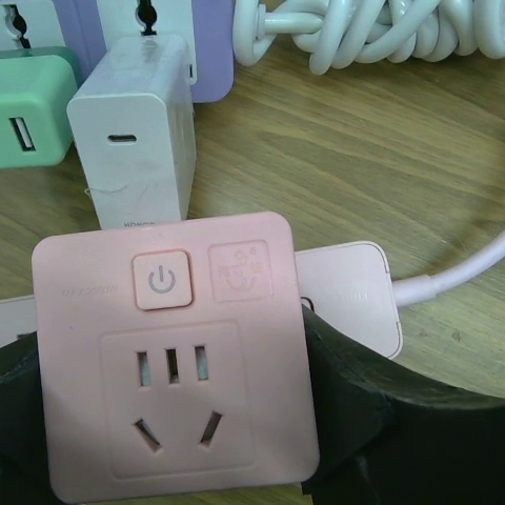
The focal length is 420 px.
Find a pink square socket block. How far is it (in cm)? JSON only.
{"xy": [173, 352], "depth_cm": 9.4}
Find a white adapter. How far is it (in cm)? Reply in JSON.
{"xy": [130, 113], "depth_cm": 11.7}
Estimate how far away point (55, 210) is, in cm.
17.6
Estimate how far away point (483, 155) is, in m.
0.171
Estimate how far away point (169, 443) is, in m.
0.090
